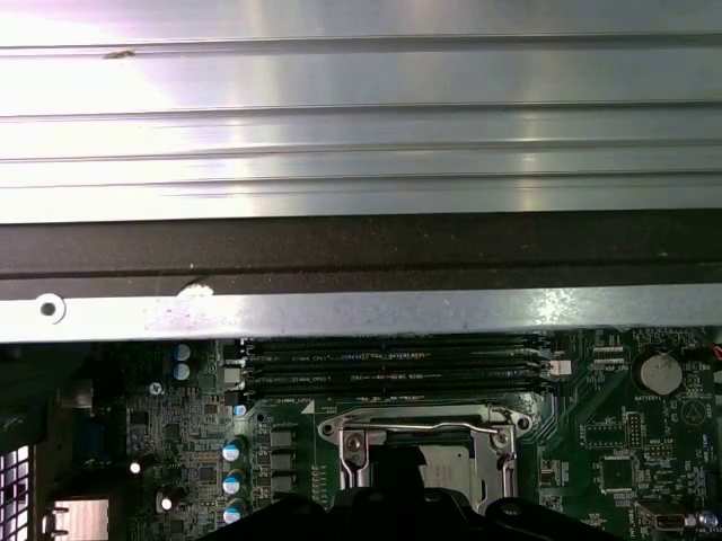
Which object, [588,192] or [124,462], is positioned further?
[588,192]

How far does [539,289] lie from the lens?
0.227 feet

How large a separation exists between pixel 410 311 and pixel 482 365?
0.520 ft

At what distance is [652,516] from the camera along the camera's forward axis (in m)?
0.203

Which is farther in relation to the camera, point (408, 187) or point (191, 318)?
point (408, 187)

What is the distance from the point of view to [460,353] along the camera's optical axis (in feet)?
0.704

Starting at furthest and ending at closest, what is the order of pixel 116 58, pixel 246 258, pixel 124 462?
pixel 116 58
pixel 124 462
pixel 246 258

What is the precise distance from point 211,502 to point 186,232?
0.618ft

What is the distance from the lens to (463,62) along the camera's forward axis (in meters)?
0.252

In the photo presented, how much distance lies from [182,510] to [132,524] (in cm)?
2.4

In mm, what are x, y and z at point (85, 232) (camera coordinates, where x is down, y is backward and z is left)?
(-7, -68, 42)

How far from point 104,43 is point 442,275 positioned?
270mm

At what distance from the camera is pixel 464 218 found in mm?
69

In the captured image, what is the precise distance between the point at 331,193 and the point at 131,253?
18.9cm

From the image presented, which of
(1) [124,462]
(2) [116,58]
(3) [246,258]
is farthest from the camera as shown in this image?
(2) [116,58]

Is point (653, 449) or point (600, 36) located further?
point (600, 36)

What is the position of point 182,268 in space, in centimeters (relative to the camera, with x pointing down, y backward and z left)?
(-0.1, -6.8, 2.7)

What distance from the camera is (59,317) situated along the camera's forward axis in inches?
2.69

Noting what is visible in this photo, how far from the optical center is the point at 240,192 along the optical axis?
0.820 feet

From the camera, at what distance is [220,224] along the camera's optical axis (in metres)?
0.068

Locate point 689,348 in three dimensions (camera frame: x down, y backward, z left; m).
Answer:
(0.036, -0.217, -0.162)

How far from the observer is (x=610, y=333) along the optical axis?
0.218m

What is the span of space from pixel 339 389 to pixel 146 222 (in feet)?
0.523
